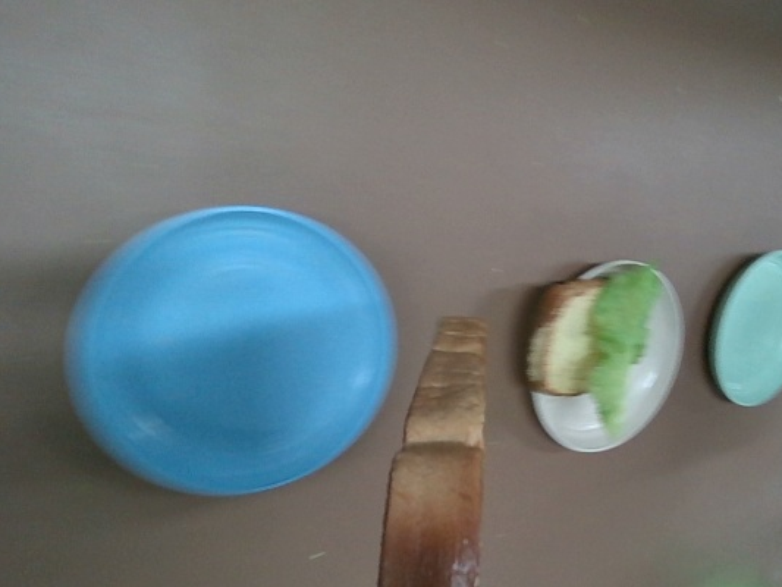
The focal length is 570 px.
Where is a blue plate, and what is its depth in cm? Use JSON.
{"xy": [231, 338], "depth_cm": 38.7}
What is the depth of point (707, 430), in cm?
74.5
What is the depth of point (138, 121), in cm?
33.6
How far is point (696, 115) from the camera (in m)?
0.58
